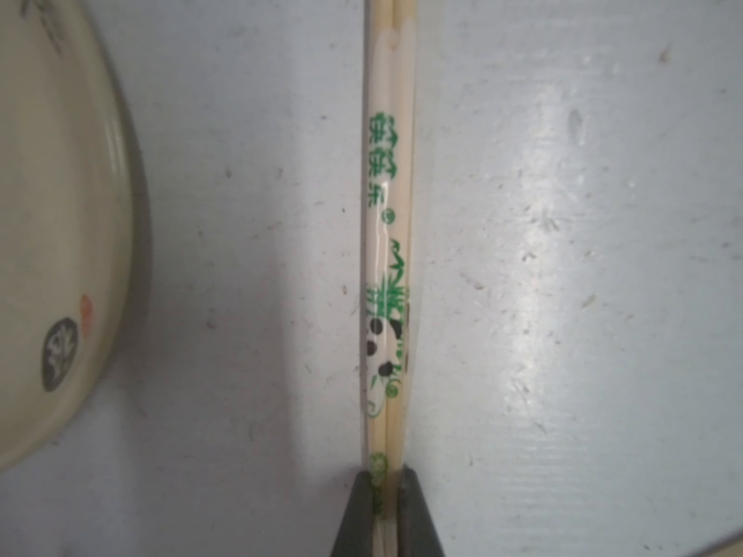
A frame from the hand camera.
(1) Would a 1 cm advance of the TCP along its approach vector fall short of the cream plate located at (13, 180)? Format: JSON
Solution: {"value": true}
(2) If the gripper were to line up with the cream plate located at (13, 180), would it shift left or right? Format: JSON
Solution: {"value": "left"}
